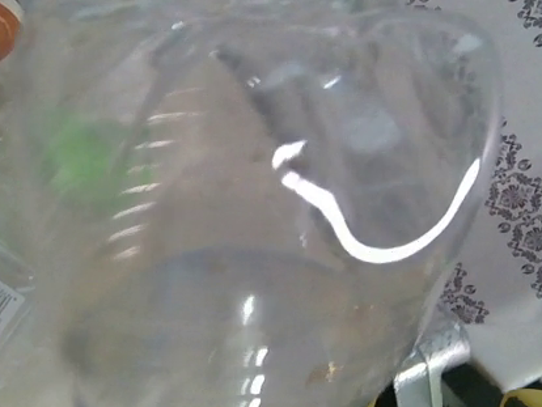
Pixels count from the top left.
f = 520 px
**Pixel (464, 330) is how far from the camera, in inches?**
Estimated at 5.2 in.

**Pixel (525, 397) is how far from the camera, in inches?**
Estimated at 3.5 in.

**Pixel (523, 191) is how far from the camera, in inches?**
Estimated at 25.3 in.

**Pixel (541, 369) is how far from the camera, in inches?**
Estimated at 4.9 in.

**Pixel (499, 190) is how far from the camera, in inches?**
Estimated at 25.9 in.

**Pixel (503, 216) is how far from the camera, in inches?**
Estimated at 26.0 in.

